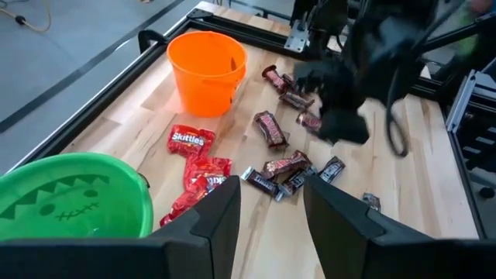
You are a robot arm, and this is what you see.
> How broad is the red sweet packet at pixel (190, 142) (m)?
I'd put it at 0.078 m.
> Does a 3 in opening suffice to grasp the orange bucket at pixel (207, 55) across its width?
no
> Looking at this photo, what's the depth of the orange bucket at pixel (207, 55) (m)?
About 0.534 m.
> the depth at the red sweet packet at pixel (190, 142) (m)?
Its depth is about 0.456 m.
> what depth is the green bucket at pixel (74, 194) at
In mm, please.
I'd estimate 302 mm.
